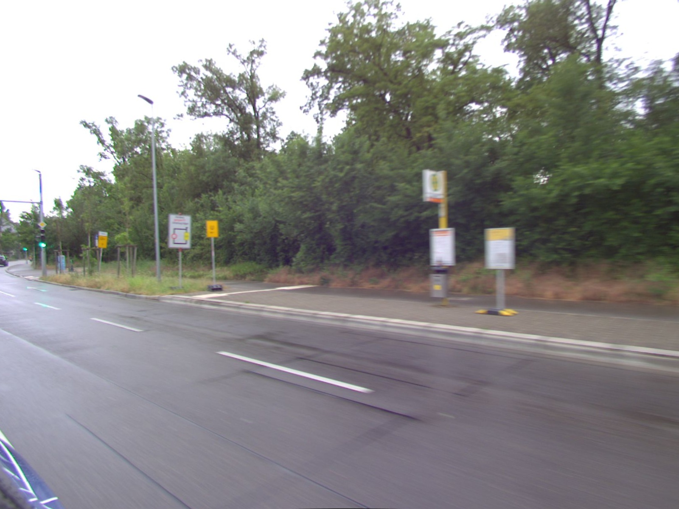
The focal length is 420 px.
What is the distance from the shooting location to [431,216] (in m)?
14.5

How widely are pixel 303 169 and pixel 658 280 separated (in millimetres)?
12142

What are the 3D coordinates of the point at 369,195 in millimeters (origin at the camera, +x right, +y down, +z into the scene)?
(1380, -2567, 19037)

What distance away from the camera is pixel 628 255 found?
1256cm

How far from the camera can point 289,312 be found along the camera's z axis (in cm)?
1036

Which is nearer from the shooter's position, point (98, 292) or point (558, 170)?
point (558, 170)

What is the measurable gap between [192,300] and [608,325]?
11.3 meters

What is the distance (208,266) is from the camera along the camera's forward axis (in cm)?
2753

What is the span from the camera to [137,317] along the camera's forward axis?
11464mm

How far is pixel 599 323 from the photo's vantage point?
7477mm

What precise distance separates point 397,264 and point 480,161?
17.5ft

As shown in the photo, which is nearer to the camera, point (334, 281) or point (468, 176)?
point (468, 176)

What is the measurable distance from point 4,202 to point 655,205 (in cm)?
3953

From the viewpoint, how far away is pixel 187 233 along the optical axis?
16424 mm

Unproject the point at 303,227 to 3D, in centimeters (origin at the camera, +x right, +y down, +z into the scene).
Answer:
(-165, -118, 1953)

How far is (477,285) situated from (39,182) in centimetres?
3473

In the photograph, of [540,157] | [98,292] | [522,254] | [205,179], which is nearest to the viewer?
[540,157]

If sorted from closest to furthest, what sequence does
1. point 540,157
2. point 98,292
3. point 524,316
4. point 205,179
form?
point 524,316
point 540,157
point 98,292
point 205,179

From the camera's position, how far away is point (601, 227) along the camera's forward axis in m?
12.2

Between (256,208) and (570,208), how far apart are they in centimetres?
1684

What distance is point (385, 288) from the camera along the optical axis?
1541 cm

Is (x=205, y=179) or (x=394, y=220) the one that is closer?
(x=394, y=220)

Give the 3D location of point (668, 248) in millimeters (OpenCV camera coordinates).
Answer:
(8955, -168, 11305)
